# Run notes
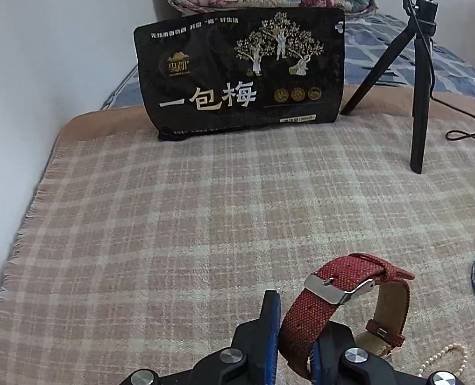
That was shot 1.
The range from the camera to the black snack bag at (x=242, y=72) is 305 mm.
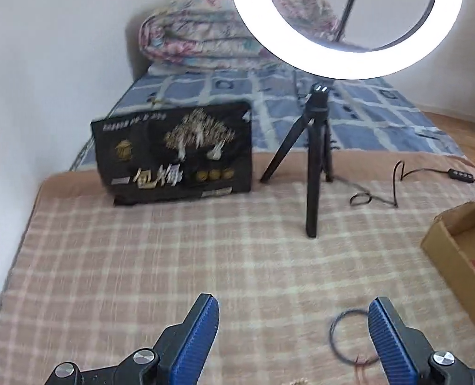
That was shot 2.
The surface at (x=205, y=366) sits 255 mm from the camera.
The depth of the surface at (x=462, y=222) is 356 mm.
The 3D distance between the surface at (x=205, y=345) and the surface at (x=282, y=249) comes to 285 mm.
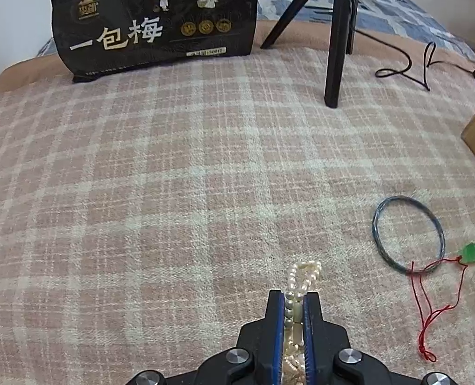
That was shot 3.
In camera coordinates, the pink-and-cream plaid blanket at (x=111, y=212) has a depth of 205 mm.
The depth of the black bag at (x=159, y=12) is 263 mm.
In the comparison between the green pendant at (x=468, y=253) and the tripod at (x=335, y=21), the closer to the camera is the green pendant.
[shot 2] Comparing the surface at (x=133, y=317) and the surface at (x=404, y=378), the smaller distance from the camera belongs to the surface at (x=404, y=378).
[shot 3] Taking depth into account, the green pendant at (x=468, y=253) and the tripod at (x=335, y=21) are 256 mm apart.
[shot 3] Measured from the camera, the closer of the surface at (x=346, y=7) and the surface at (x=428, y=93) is the surface at (x=346, y=7).
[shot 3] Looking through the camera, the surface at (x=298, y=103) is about 276 mm away.
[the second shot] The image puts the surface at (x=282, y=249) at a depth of 369 mm.
